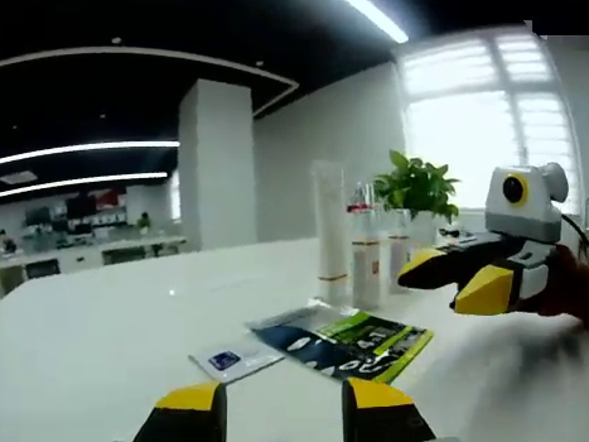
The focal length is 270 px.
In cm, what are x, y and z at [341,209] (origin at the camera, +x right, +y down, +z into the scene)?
(6.2, -1.7, 35.6)

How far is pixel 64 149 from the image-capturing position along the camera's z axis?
3.205 meters

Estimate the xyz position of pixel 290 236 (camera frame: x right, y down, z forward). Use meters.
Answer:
(-0.052, 0.220, 3.738)

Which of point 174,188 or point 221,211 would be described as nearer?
point 221,211

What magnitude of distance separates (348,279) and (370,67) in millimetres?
3086

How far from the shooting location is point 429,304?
313mm

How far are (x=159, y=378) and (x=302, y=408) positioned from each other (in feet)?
0.385

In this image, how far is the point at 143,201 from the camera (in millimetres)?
4670

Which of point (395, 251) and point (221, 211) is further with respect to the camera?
point (221, 211)

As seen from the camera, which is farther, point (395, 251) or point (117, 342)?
point (395, 251)

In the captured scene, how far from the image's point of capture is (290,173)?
371.4 cm

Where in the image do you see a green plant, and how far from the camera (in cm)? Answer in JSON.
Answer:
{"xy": [416, 185], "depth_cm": 95.1}

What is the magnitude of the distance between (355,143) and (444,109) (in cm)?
110.5

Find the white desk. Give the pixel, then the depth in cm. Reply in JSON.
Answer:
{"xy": [78, 346], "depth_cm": 19.8}

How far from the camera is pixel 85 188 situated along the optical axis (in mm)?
4045

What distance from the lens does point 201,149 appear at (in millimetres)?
2698

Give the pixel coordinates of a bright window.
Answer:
[495,106]

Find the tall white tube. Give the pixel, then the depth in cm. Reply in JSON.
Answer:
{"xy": [332, 235], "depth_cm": 34.7}

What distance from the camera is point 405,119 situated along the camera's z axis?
8.069 feet

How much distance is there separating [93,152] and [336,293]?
540.3 centimetres

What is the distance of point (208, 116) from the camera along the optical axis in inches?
108.56
